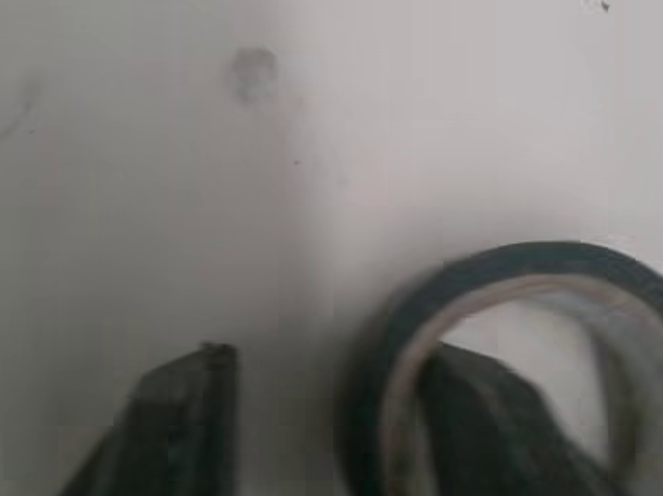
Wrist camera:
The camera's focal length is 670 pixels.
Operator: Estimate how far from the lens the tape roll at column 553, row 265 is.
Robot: 9.2 centimeters.
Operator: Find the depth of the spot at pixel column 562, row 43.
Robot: 10.8 centimeters.
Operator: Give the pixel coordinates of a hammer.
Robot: Not visible.
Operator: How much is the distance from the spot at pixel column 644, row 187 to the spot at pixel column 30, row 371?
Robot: 9.6 centimeters.
